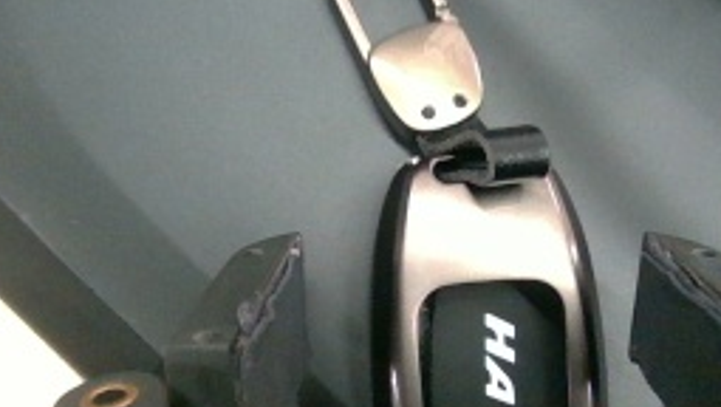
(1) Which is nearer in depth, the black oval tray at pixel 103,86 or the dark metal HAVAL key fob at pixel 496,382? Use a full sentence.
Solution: Between the black oval tray at pixel 103,86 and the dark metal HAVAL key fob at pixel 496,382, the lens is nearest to the dark metal HAVAL key fob.
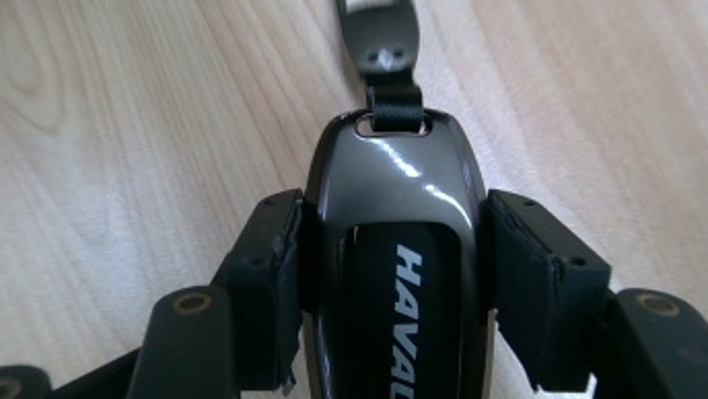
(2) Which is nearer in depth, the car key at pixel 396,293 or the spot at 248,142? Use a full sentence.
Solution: Between the car key at pixel 396,293 and the spot at 248,142, the lens is nearest to the car key at pixel 396,293.
